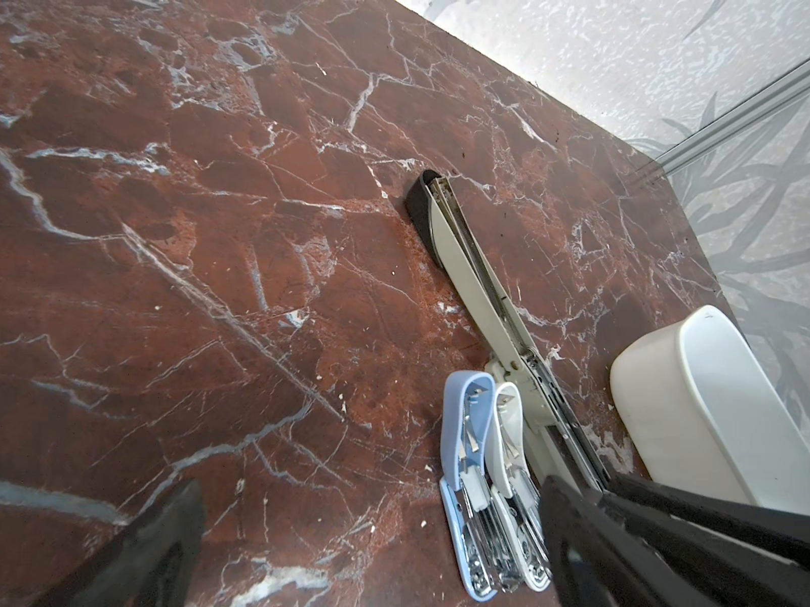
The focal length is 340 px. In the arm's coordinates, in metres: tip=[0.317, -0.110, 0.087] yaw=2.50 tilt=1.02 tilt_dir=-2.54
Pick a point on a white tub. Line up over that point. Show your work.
White tub: pixel (718, 441)
Spot straight below the gripper: (287, 495)
Error right in the picture ≈ 0.281 m
Error up in the picture ≈ 0.029 m
Picture right, in the arm's axes = (cos(yaw), sin(yaw)) = (cos(2.50), sin(2.50)) = (-0.801, 0.598)
Picture up, in the arm's axes = (-sin(yaw), cos(yaw)) = (-0.598, -0.801)
Move = error right × picture right + error up × picture up = 0.281 × (-0.801, 0.598) + 0.029 × (-0.598, -0.801) = (-0.242, 0.145) m
Target = tip + move = (0.317, -0.110) + (-0.242, 0.145) = (0.075, 0.035) m
Distance to move = √((-0.242)² + 0.145²) = 0.282 m
Already lined up (within 0.02 m)? 0.282 ≥ 0.02, so no
